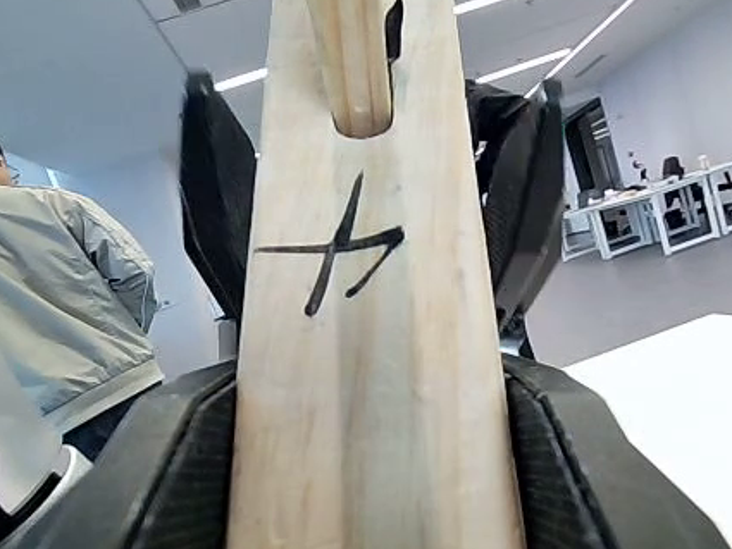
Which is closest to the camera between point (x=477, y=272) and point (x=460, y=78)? Looks like point (x=477, y=272).
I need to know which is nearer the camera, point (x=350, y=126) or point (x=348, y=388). It's point (x=348, y=388).
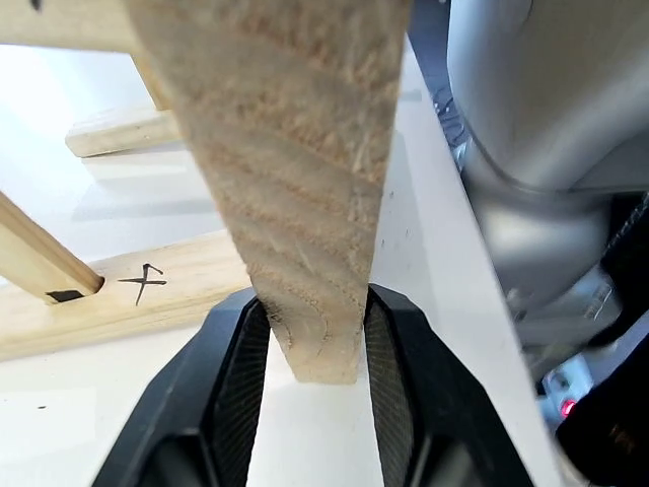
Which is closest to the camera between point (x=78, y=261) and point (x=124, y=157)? Looks like point (x=78, y=261).
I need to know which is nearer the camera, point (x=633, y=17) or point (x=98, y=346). It's point (x=633, y=17).
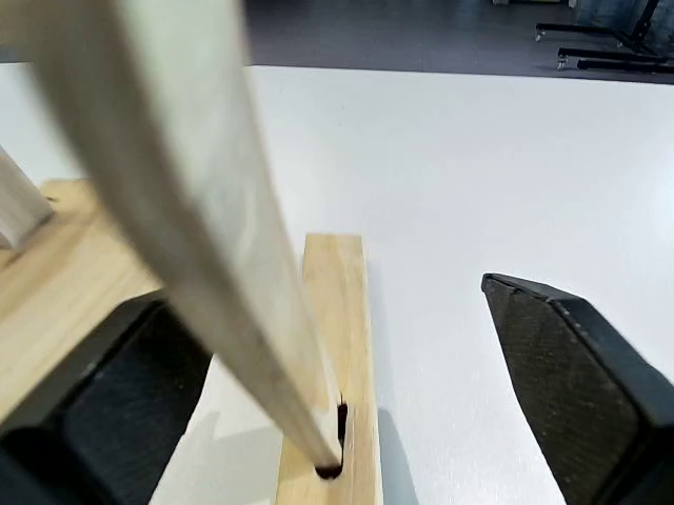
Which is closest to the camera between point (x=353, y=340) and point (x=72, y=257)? Looks like point (x=353, y=340).
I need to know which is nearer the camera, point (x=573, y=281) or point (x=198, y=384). It's point (x=198, y=384).
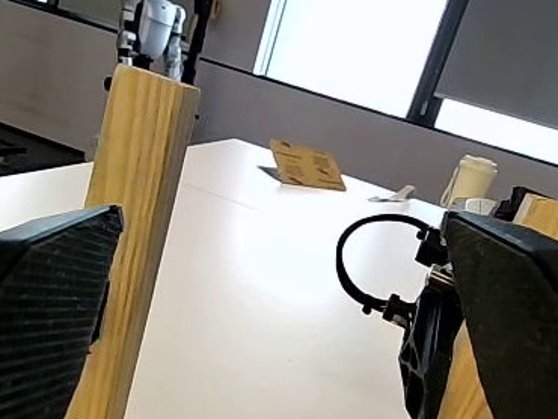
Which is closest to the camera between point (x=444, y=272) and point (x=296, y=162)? Looks like point (x=444, y=272).
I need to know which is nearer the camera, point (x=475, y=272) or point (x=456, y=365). It's point (x=475, y=272).
